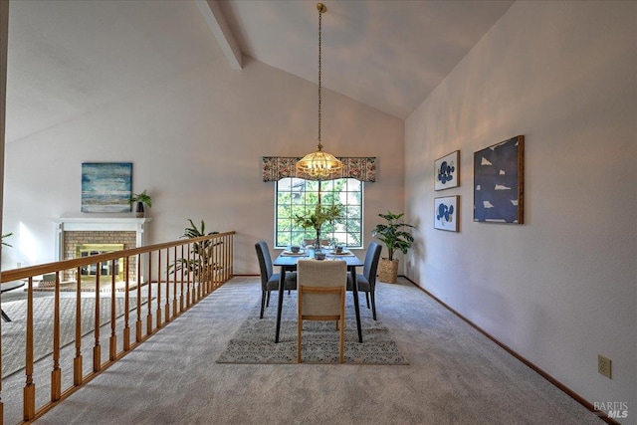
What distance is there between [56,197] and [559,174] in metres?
7.32

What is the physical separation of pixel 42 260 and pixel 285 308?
493 cm

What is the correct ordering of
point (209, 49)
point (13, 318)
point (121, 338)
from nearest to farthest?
point (121, 338) → point (13, 318) → point (209, 49)

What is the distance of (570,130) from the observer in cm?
201

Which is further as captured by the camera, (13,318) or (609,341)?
(13,318)

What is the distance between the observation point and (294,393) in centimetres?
201

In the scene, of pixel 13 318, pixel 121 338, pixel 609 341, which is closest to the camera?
pixel 609 341

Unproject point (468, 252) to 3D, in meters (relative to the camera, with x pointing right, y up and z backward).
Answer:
(1.64, -0.44, -3.30)

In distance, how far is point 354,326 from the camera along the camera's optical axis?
3094 millimetres

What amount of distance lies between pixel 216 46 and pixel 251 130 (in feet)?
4.87

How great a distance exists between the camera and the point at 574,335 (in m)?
1.96

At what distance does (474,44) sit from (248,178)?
3.95m

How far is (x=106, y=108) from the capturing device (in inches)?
217

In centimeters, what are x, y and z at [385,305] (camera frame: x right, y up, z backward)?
(86, -119, -387)

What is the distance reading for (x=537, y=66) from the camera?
2.30 metres

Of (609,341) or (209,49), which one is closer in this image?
(609,341)

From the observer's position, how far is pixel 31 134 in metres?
5.45

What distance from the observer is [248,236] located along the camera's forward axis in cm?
555

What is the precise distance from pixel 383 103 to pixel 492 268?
3.38 m

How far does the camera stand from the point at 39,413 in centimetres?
177

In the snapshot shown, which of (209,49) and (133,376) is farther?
(209,49)

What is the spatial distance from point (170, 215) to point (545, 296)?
5539 millimetres

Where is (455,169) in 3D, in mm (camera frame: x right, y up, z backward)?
(1621, 507, -3568)
